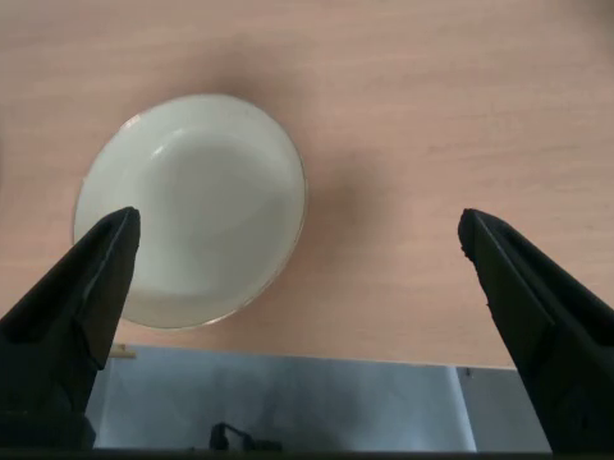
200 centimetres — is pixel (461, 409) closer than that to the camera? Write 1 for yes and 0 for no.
1
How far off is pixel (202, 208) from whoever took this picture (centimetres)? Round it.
27 centimetres
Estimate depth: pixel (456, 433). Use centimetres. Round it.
89 centimetres
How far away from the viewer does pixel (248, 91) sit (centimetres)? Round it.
30 centimetres
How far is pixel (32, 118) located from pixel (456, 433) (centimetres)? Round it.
93 centimetres
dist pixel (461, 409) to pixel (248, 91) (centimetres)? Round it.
85 centimetres
